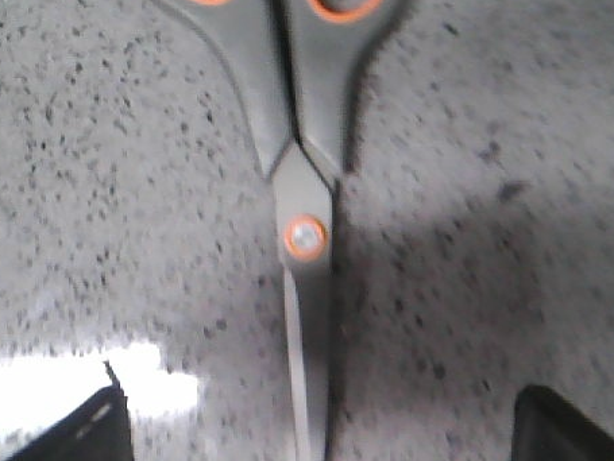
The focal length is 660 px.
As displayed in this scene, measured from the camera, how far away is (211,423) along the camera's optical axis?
0.597 feet

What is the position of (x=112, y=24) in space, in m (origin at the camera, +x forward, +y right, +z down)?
(0.185, -0.053, -0.056)

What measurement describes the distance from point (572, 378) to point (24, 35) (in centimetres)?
17.6

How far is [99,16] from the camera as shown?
7.31 inches

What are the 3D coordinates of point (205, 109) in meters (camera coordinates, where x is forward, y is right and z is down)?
(0.184, -0.028, -0.033)

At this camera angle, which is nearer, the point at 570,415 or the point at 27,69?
the point at 570,415

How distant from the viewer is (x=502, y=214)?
7.08 inches

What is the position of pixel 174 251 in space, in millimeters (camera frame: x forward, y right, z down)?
(183, -36, 6)

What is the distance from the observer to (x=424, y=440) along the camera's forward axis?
0.590 ft

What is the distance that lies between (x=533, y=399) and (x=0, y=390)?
0.475ft

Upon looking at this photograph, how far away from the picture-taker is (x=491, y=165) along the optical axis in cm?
18.0

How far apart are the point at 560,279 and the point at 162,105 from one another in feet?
0.391

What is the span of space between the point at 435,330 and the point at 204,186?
75 millimetres

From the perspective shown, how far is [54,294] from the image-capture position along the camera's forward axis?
0.184 metres

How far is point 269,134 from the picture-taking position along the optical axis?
0.175 meters

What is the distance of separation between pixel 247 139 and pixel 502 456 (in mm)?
112

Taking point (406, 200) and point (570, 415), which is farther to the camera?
point (406, 200)

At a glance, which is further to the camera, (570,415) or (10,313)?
(10,313)

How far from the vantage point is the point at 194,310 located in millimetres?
183

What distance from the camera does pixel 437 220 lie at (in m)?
0.181

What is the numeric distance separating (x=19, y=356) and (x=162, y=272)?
0.045 metres
